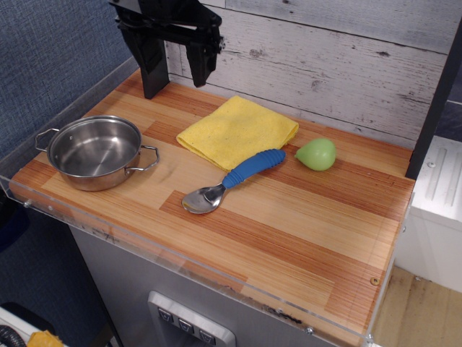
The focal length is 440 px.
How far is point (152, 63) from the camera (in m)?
0.408
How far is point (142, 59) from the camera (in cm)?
39.2
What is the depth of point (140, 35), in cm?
37.7
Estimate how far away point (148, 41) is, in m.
0.392
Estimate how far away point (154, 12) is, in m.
0.341
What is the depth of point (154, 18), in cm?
34.5
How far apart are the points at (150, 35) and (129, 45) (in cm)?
2.2
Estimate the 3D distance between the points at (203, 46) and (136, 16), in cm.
7.0
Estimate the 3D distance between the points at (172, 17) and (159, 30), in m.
0.027
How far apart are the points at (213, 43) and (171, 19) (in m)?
0.037
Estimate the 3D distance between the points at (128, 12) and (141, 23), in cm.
1.7
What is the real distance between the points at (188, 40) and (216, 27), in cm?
3.3
